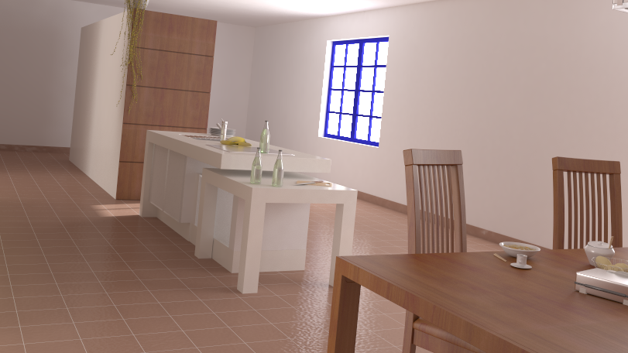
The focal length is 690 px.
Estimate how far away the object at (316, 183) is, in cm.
466.3
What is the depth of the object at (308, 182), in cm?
461.5
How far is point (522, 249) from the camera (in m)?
2.290
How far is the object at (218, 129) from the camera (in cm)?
658.5
